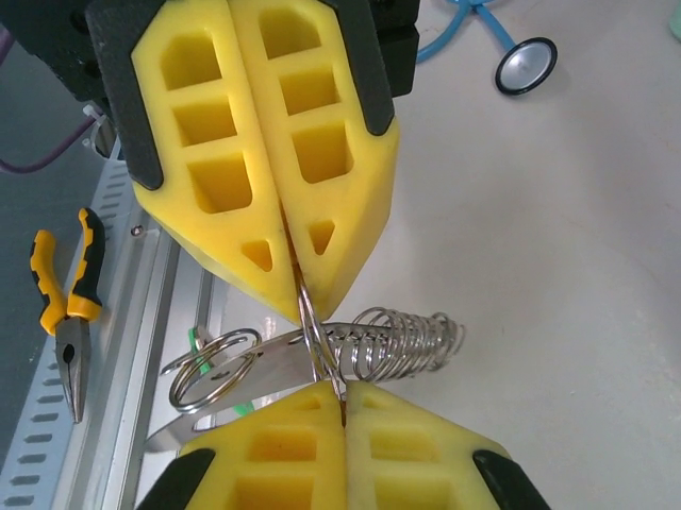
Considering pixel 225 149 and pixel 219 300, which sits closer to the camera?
pixel 225 149

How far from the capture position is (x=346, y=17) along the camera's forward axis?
0.263ft

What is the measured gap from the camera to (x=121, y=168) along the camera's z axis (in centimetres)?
35.7

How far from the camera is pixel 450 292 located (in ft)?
0.812

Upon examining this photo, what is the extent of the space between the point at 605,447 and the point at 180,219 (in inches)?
8.54

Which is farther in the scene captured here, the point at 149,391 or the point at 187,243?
the point at 149,391

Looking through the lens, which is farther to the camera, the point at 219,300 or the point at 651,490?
the point at 219,300

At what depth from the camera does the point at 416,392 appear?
0.730 ft

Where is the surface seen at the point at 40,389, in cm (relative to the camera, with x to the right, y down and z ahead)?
(-18.9, 8.6, 26.3)

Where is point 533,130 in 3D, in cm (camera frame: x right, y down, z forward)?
(14.0, -9.0, 29.8)

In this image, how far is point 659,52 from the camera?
1.028ft

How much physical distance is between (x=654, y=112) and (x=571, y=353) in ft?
0.629

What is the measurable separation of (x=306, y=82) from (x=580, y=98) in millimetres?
302

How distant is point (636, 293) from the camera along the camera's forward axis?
0.745 feet

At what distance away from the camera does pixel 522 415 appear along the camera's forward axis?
0.680 ft

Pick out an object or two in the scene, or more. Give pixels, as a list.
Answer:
- silvery coil [399, 345]
- flat silver key blade [255, 372]

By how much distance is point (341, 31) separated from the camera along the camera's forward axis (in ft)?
0.263

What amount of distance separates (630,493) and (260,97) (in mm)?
224
